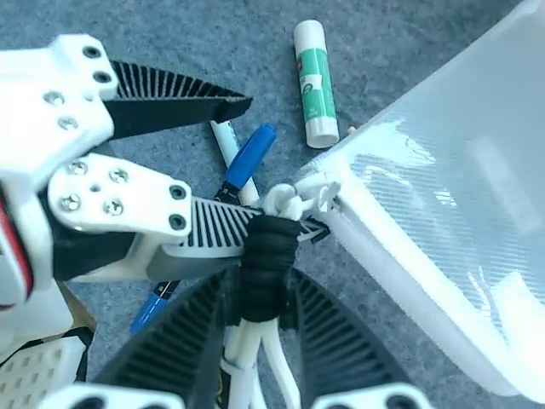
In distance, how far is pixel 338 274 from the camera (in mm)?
223

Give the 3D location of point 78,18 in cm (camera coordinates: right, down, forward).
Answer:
(-15.0, -13.7, 28.2)

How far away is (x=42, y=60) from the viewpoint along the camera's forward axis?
0.119m

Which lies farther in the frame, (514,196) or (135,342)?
(514,196)

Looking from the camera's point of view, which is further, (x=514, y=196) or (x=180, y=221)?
(x=514, y=196)

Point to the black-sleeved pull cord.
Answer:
[268, 256]

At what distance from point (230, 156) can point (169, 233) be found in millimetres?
135

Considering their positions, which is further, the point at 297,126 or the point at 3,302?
the point at 297,126

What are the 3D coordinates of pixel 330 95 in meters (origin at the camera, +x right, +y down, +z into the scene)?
(0.030, -0.068, 0.238)

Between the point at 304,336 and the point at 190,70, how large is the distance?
22.2 centimetres

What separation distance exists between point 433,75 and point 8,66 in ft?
0.745

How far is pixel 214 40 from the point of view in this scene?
271 mm

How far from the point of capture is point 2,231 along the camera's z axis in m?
0.084

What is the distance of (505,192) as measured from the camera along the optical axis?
222mm

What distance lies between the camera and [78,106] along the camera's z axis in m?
0.105

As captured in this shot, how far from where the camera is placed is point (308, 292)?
4.44 inches

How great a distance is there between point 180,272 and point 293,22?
8.51 inches

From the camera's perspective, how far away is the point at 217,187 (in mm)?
241
